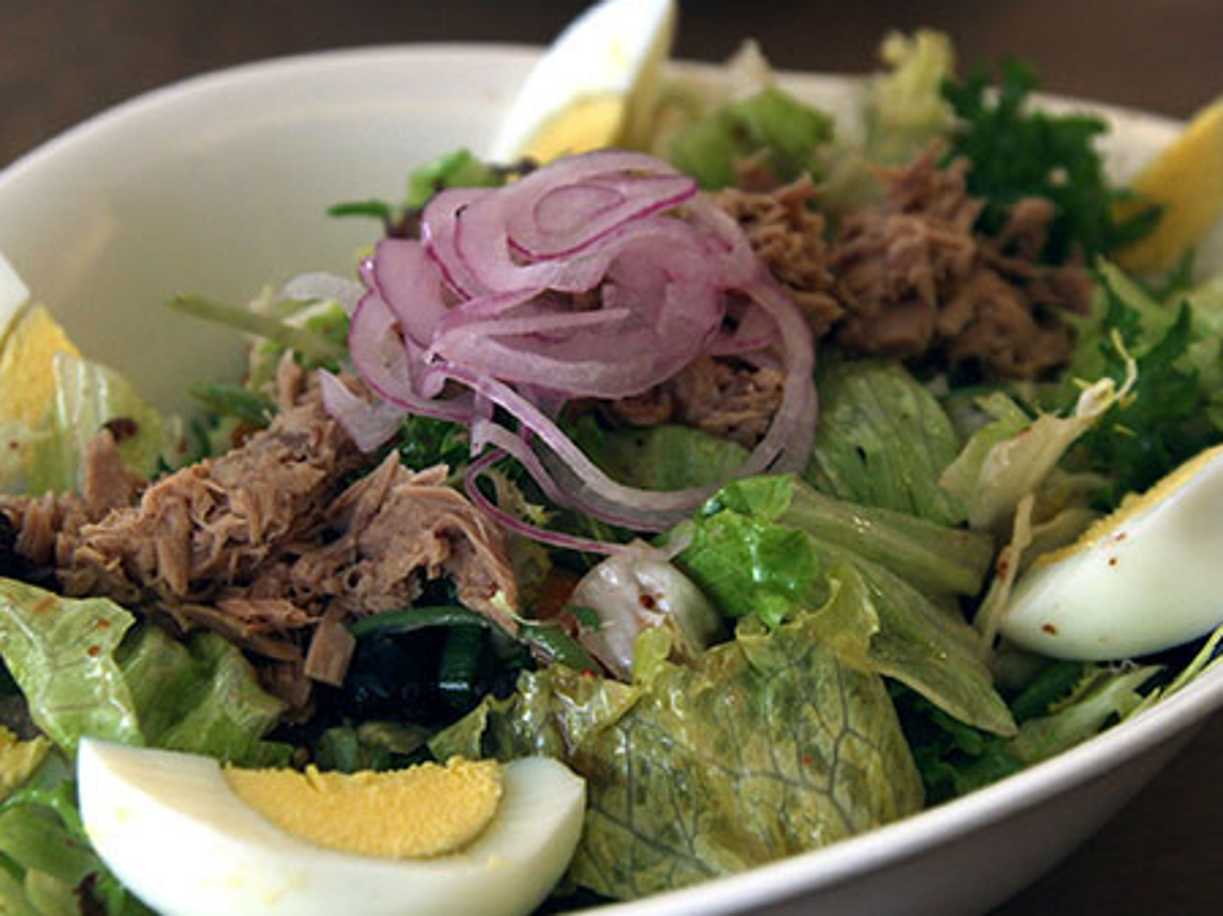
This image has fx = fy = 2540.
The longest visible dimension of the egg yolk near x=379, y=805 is 29 mm.
